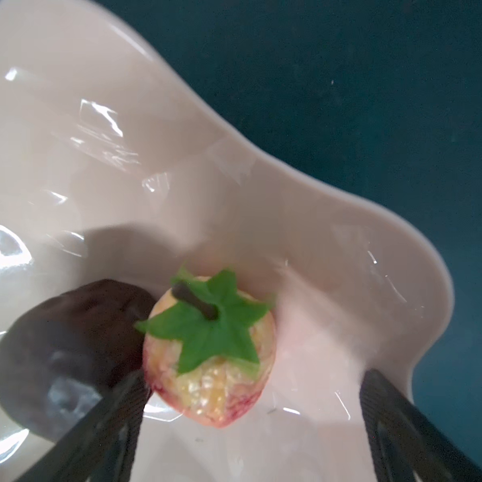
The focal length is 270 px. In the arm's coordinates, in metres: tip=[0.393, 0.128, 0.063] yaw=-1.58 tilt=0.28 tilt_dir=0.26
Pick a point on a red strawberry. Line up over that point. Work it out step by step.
Red strawberry: at (208, 366)
Where the gripper would land: (242, 392)
Offset right in the picture ≈ -0.010 m
Offset up in the picture ≈ 0.016 m
Picture right, in the arm's axes = (cos(yaw), sin(yaw)) = (cos(-1.58), sin(-1.58)) = (-0.009, -1.000)
Picture up, in the arm's axes = (-sin(yaw), cos(yaw)) = (1.000, -0.009)
Move = offset right × picture right + offset up × picture up = -0.010 × (-0.009, -1.000) + 0.016 × (1.000, -0.009) = (0.016, 0.010) m
Target = tip + move = (0.393, 0.128) + (0.016, 0.010) = (0.409, 0.138) m
Length of the move = √(0.016² + 0.010²) = 0.019 m
Lined up to begin with (within 0.02 m)? 0.019 < 0.02, so yes
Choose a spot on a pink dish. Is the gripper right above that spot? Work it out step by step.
Pink dish: at (21, 167)
Where the gripper would land: (242, 392)
Offset right in the picture ≈ -0.082 m
Offset up in the picture ≈ 0.072 m
Picture right, in the arm's axes = (cos(yaw), sin(yaw)) = (cos(-1.58), sin(-1.58)) = (-0.009, -1.000)
Picture up, in the arm's axes = (-sin(yaw), cos(yaw)) = (1.000, -0.009)
Move = offset right × picture right + offset up × picture up = -0.082 × (-0.009, -1.000) + 0.072 × (1.000, -0.009) = (0.073, 0.081) m
Target = tip + move = (0.393, 0.128) + (0.073, 0.081) = (0.466, 0.209) m
Length of the move = √(0.073² + 0.081²) = 0.109 m
Lined up (within 0.02 m)? 0.109 ≥ 0.02, so no
